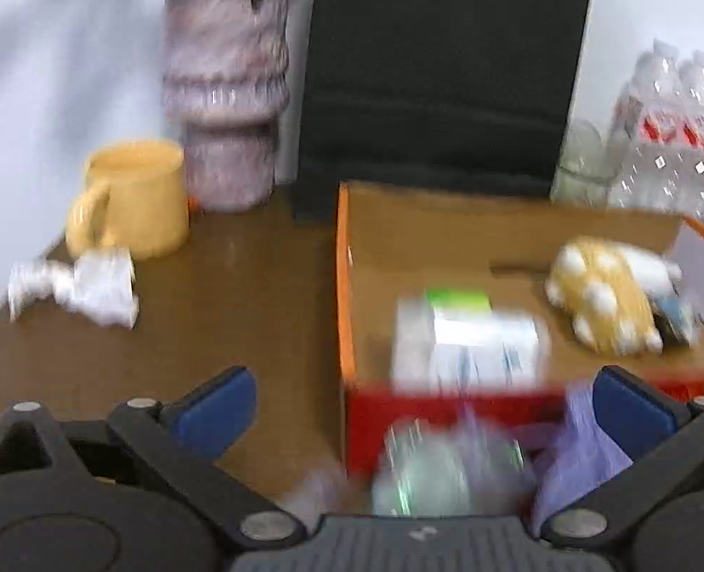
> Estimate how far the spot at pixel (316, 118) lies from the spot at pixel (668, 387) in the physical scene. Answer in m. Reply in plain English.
Measured in 3D, the distance from the spot at pixel (668, 387) to the spot at pixel (316, 118) is 0.37 meters.
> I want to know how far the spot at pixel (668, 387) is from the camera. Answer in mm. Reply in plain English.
The spot at pixel (668, 387) is at a depth of 238 millimeters.
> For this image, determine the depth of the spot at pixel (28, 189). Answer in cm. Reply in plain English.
Measured from the camera, the spot at pixel (28, 189) is 65 centimeters away.
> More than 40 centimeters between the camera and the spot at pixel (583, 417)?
no
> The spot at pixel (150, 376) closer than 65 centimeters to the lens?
yes
